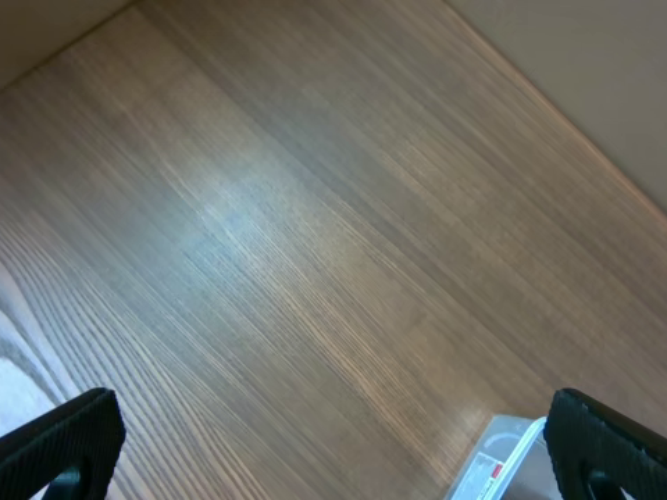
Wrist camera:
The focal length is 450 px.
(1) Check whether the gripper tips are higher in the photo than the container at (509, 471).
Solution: yes
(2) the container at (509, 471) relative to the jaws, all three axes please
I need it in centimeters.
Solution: 13.0 cm to the right, 22.8 cm down, 16.1 cm forward
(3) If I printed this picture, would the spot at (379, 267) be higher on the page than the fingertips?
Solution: yes
